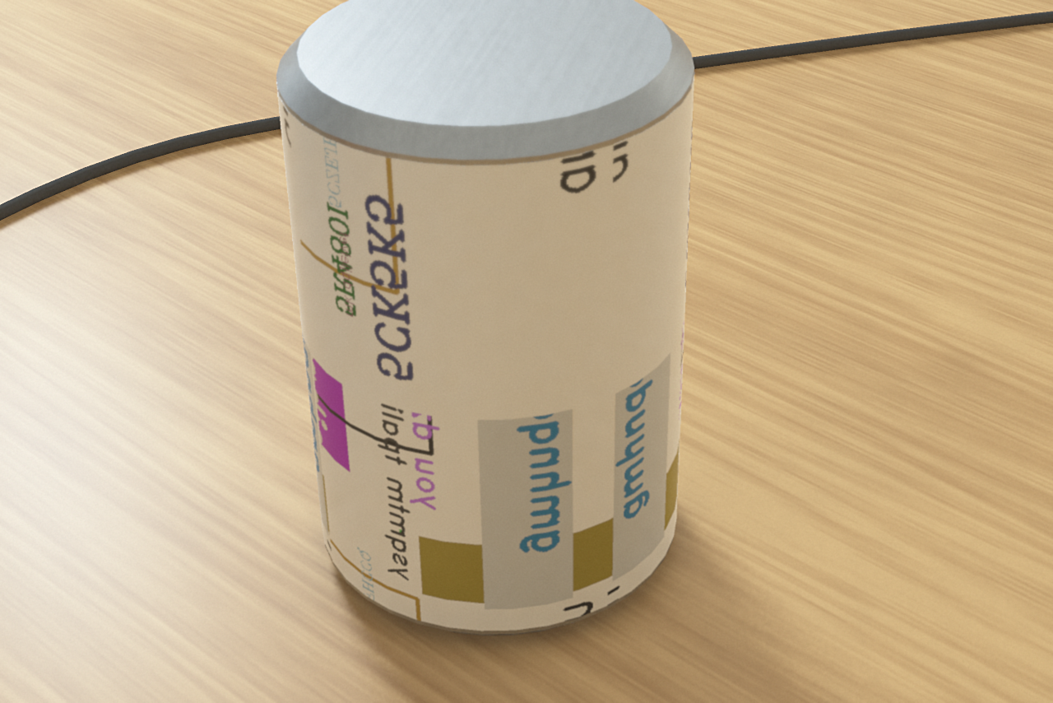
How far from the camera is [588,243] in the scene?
0.294 m

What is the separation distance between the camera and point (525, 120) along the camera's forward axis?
28.3 cm

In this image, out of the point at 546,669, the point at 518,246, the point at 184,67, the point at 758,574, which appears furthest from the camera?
the point at 184,67

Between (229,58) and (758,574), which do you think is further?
(229,58)

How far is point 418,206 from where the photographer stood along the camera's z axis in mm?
287

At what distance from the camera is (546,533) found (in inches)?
12.78

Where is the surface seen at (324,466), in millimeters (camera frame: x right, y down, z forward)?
(-39, 22, 340)

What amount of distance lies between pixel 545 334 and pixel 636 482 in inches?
1.77

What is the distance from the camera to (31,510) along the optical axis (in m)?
0.378

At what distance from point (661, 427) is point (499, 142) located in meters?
0.076

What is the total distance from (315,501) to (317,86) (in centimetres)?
11.4

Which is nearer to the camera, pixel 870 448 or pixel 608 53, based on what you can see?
pixel 608 53

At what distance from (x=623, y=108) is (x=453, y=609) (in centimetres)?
10.5

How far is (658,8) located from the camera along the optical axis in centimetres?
60.3

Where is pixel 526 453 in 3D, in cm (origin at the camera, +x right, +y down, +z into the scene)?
(0.0, 1.8, 31.4)

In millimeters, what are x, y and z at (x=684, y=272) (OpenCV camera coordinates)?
(29, -15, 324)

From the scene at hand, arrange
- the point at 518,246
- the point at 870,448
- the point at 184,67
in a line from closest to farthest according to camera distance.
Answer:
the point at 518,246, the point at 870,448, the point at 184,67

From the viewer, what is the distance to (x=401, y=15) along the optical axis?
12.61 inches

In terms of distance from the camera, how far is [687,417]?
402 mm

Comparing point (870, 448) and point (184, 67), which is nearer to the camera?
point (870, 448)

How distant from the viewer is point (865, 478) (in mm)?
382

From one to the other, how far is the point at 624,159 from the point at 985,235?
0.209 meters
